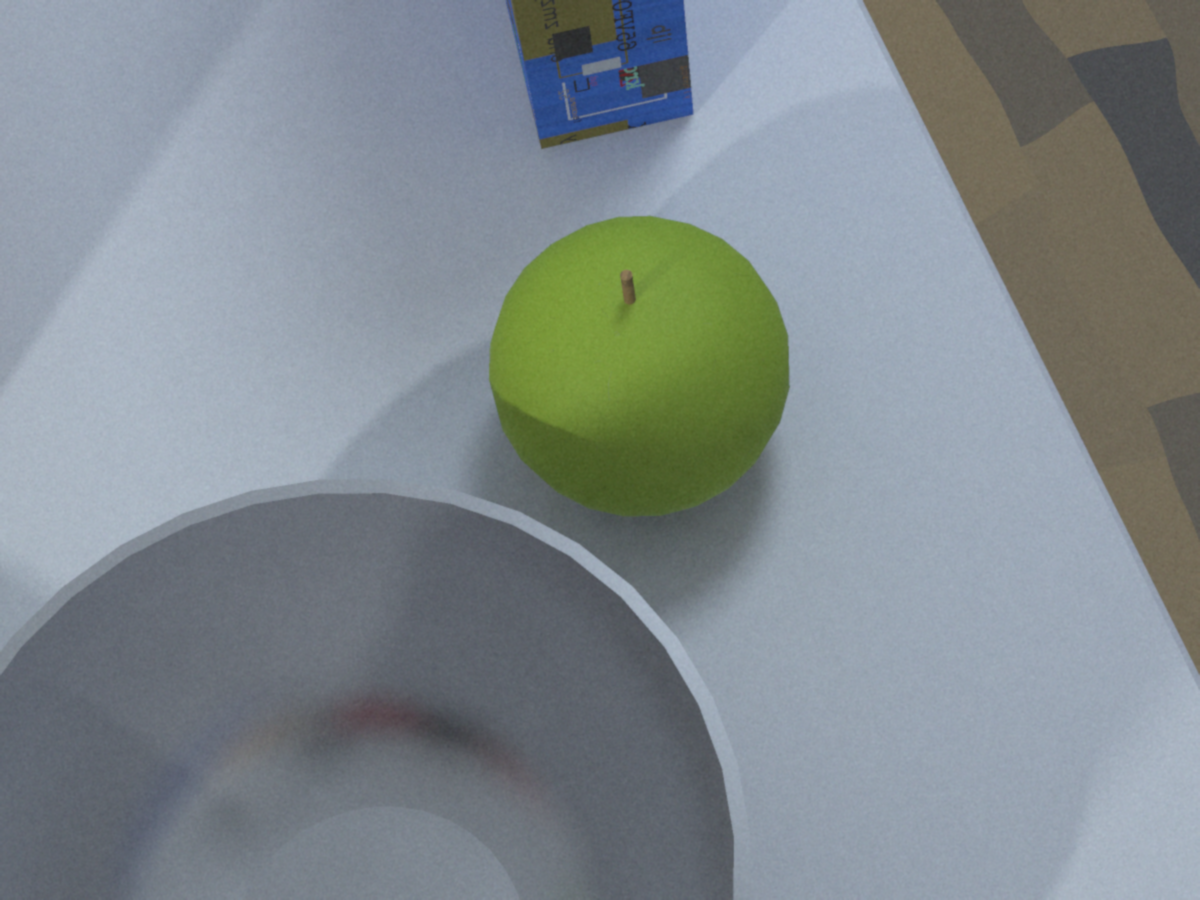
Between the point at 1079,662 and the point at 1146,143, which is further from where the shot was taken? point at 1146,143
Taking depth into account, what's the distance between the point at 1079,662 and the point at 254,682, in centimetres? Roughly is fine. 18
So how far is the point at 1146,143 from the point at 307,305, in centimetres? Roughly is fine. 91
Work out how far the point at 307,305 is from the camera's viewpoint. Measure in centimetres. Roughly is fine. 58
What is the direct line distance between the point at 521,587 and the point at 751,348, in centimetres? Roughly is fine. 7
